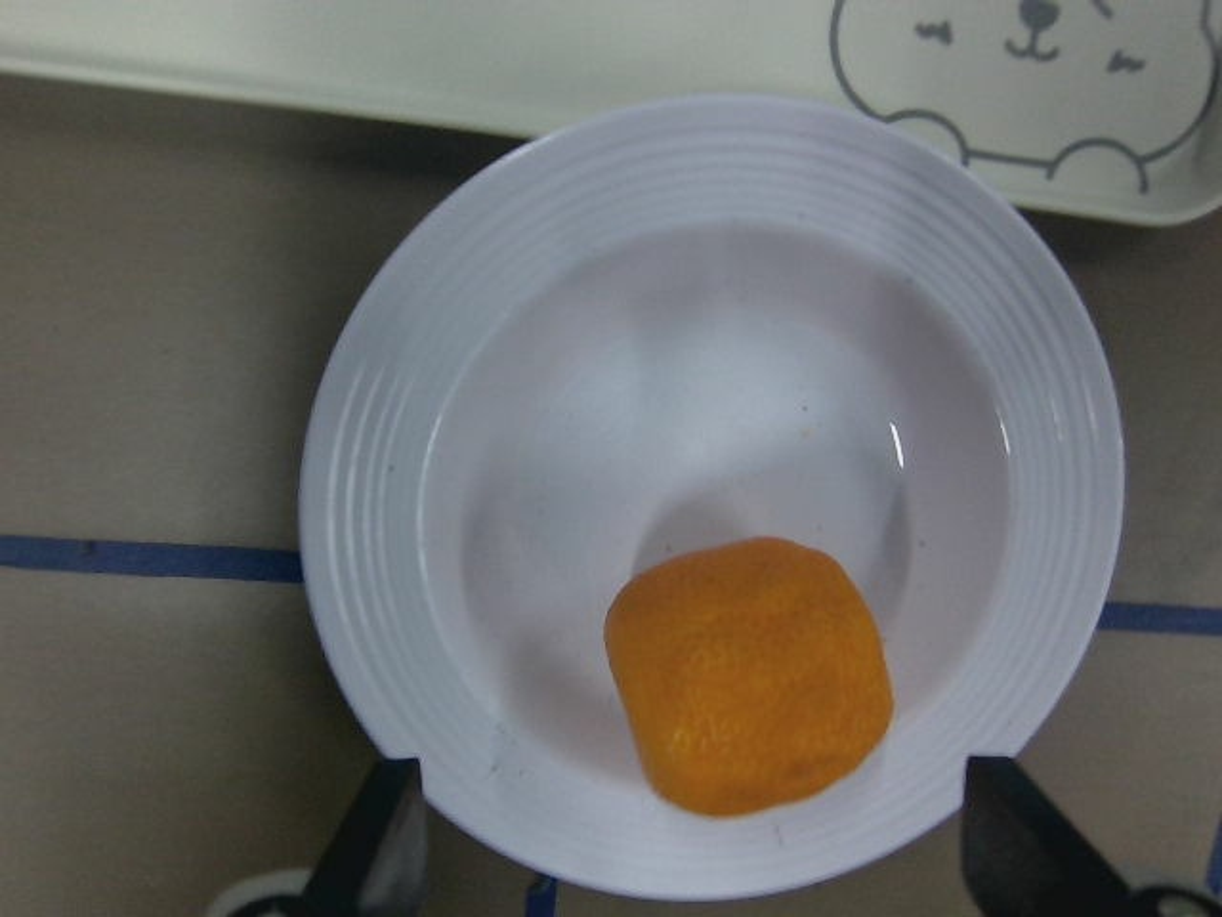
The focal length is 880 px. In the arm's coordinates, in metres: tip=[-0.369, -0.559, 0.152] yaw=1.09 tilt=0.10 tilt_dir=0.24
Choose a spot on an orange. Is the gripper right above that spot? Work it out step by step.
Orange: at (745, 648)
Where the gripper would land: (638, 608)
Error right in the image ≈ 0.026 m
Error up in the image ≈ -0.005 m
Image right, in the arm's axes = (cos(yaw), sin(yaw)) = (cos(1.09), sin(1.09)) = (0.462, 0.887)
Image up, in the arm's axes = (-sin(yaw), cos(yaw)) = (-0.887, 0.462)
Move = error right × image right + error up × image up = 0.026 × (0.462, 0.887) + (-0.005) × (-0.887, 0.462) = (0.016, 0.021) m
Goal = tip + move = (-0.369, -0.559) + (0.016, 0.021) = (-0.353, -0.538) m
Length of the move = √(0.016² + 0.021²) = 0.026 m
Lined up (within 0.02 m)? 0.026 ≥ 0.02, so no
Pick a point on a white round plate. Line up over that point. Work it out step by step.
White round plate: at (707, 319)
Where the gripper would land: (638, 608)
Error right in the image ≈ 0.025 m
Error up in the image ≈ 0.079 m
Image right, in the arm's axes = (cos(yaw), sin(yaw)) = (cos(1.09), sin(1.09)) = (0.462, 0.887)
Image up, in the arm's axes = (-sin(yaw), cos(yaw)) = (-0.887, 0.462)
Move = error right × image right + error up × image up = 0.025 × (0.462, 0.887) + 0.079 × (-0.887, 0.462) = (-0.059, 0.059) m
Goal = tip + move = (-0.369, -0.559) + (-0.059, 0.059) = (-0.428, -0.500) m
Length of the move = √((-0.059)² + 0.059²) = 0.083 m
Lined up already (within 0.02 m)? 0.083 ≥ 0.02, so no
